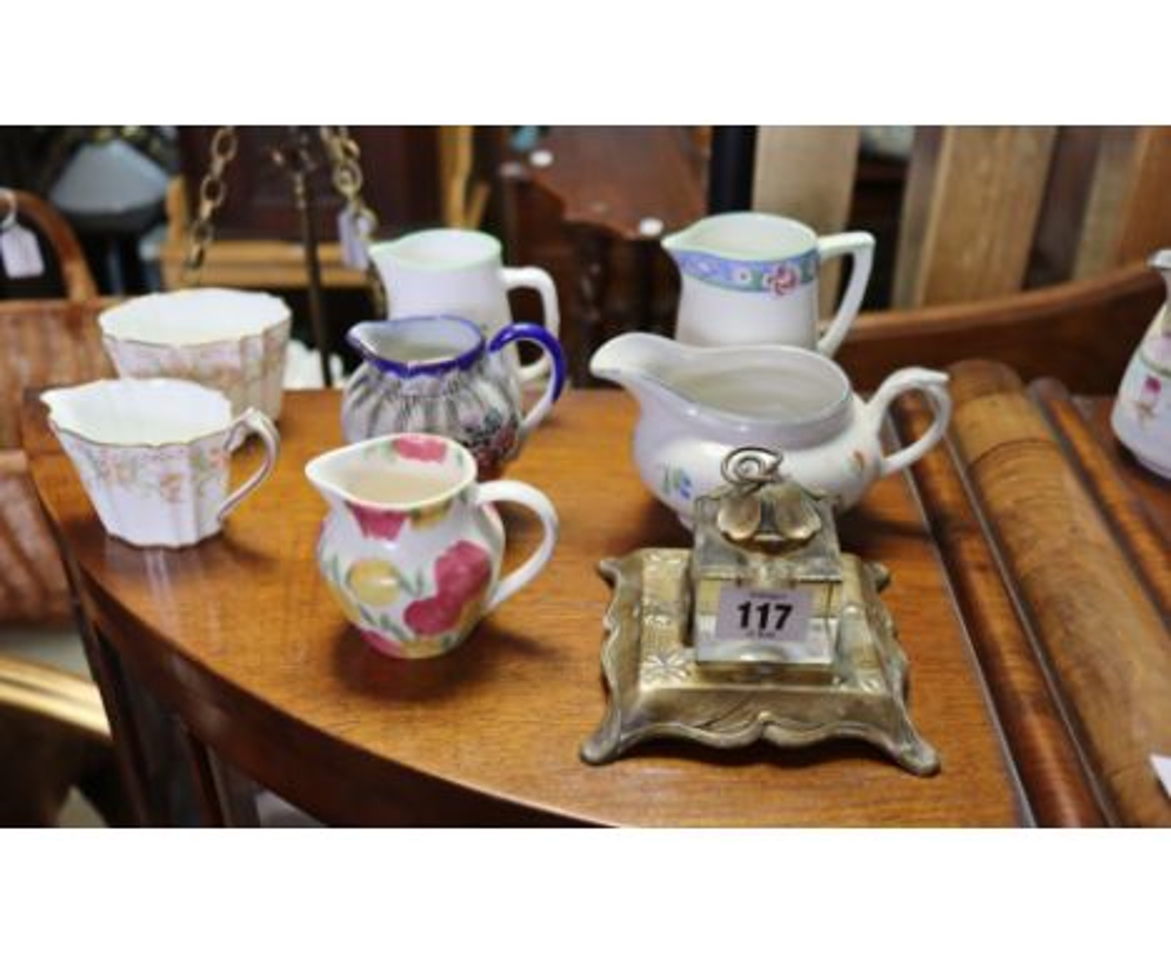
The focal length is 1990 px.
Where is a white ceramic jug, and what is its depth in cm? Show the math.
Pixel: (759, 416)
Edges: (591, 371), (942, 434)
Apparent size = √((942 − 591)² + (434 − 371)²) = 357 px
Physical size ≈ 17.3 cm
Distance from the camera = focal length × physical size ÷ apparent size = 1990 × 17.3 ÷ 357 = 96.4 cm
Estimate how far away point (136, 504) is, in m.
0.982
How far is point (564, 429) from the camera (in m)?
1.124
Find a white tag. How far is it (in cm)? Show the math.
Pixel: (766, 629)
Edges: (699, 631), (829, 631)
Apparent size = 829 − 699 = 130 px
Physical size ≈ 5.8 cm
Distance from the camera = focal length × physical size ÷ apparent size = 1990 × 5.8 ÷ 130 = 88.8 cm
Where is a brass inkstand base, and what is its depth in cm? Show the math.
Pixel: (749, 689)
Edges: (604, 651), (904, 691)
Apparent size = √((904 − 604)² + (691 − 651)²) = 303 px
Physical size ≈ 13.6 cm
Distance from the camera = focal length × physical size ÷ apparent size = 1990 × 13.6 ÷ 303 = 89.3 cm
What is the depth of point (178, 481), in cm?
96.9
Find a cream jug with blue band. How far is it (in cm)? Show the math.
Pixel: (761, 281)
Edges: (684, 279), (864, 284)
Apparent size = √((864 − 684)² + (284 − 279)²) = 180 px
Physical size ≈ 9.2 cm
Distance from the camera = focal length × physical size ÷ apparent size = 1990 × 9.2 ÷ 180 = 101.7 cm
